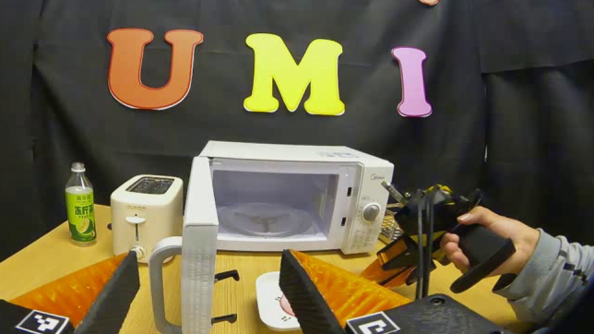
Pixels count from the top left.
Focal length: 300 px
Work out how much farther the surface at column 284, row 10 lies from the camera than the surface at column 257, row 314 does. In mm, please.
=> 462 millimeters, approximately.
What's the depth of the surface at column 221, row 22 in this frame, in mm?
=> I'd estimate 827 millimeters.
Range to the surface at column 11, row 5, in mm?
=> 427 millimeters.
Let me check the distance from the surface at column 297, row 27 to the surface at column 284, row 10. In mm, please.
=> Roughly 82 millimeters in a straight line.
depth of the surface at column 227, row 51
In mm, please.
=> It's about 849 millimeters away.
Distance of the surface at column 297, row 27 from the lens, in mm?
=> About 907 millimeters from the camera.
